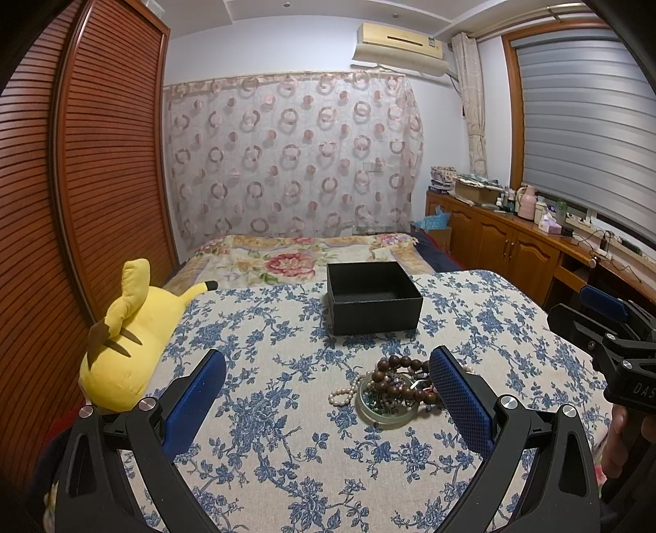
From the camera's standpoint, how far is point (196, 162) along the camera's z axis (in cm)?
180.0

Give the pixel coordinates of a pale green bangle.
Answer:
(383, 416)

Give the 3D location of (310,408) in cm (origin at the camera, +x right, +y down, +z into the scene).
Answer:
(-1.8, 14.0, 24.6)

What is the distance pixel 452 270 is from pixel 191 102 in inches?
93.05

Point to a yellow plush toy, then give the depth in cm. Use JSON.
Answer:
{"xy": [123, 345], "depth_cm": 41.5}

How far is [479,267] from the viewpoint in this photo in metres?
1.619

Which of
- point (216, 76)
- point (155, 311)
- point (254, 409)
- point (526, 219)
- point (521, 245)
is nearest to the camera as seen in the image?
point (254, 409)

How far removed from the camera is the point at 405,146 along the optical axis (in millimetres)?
1991

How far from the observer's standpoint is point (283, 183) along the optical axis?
2.030 m

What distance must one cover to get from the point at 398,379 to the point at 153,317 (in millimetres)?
586

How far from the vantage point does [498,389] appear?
24.1 cm

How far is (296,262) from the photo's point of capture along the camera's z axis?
1289mm

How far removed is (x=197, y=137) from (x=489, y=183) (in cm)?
240.2

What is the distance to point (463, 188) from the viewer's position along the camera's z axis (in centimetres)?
170.7

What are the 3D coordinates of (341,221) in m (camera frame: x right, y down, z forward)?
(0.128, -0.521, 2.258)

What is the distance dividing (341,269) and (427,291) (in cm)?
17.4

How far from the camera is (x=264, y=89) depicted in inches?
64.26

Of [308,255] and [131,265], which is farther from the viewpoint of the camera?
[308,255]

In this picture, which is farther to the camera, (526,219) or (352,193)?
(352,193)
